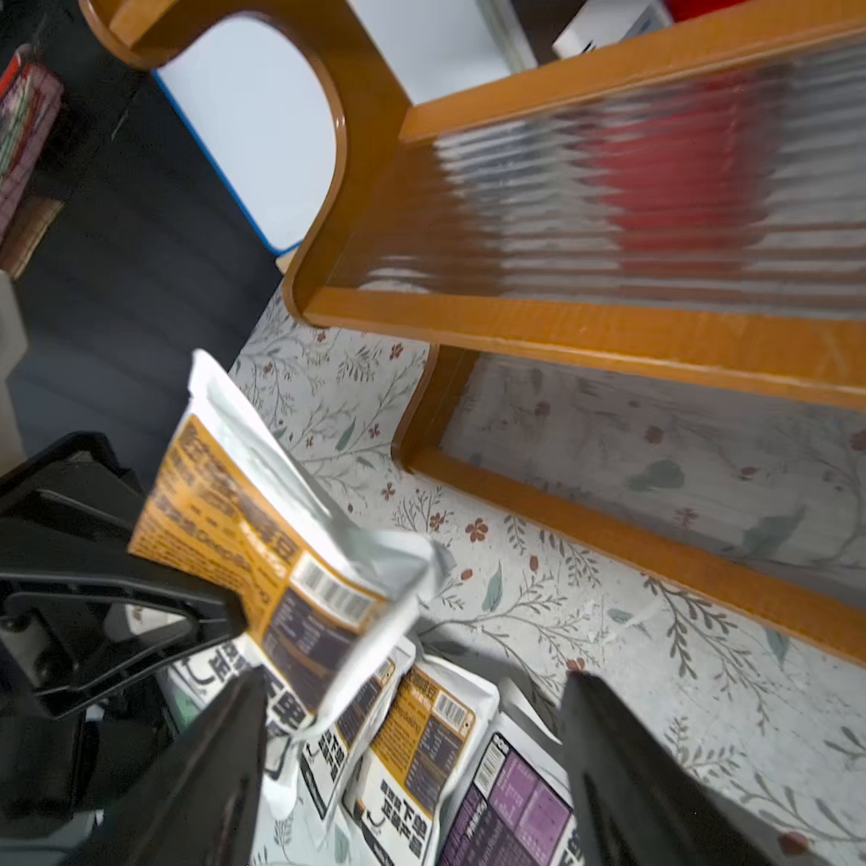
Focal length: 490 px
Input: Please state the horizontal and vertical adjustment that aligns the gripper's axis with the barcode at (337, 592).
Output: left by 2.1 centimeters; up by 0.2 centimeters
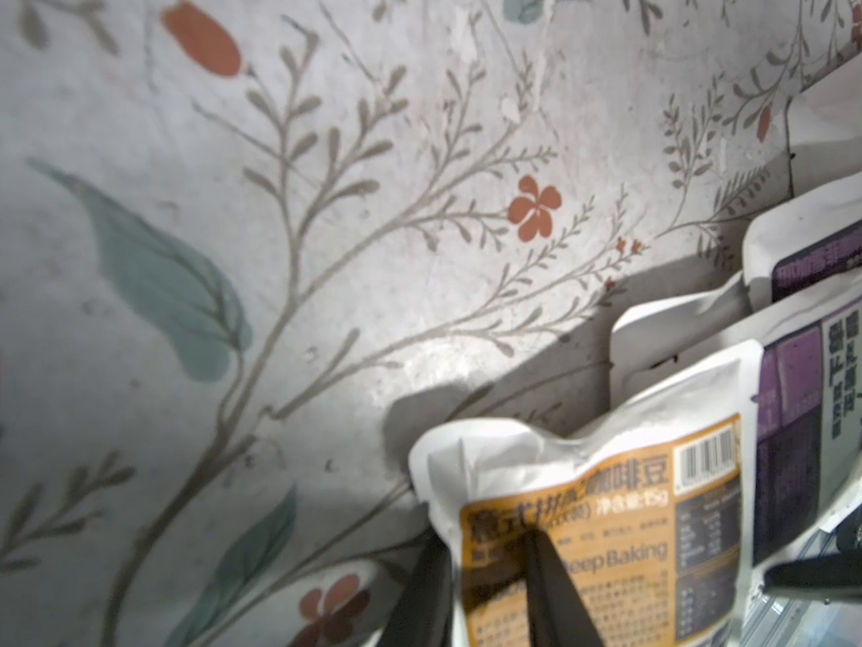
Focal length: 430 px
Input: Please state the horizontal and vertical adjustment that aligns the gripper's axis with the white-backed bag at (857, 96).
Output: right by 13.6 centimeters; up by 8.4 centimeters
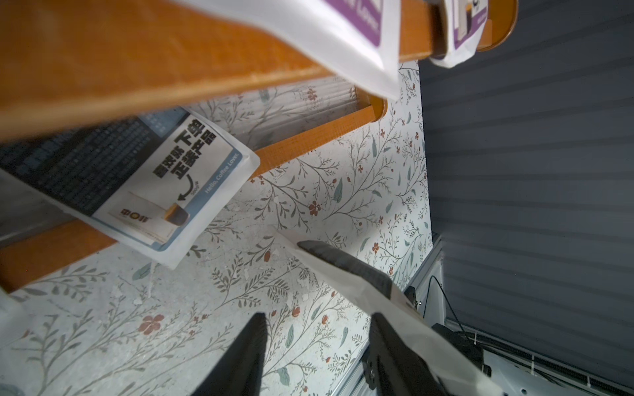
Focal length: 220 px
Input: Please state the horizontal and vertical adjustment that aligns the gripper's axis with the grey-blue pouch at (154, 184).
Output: left by 9.3 centimeters; up by 3.7 centimeters
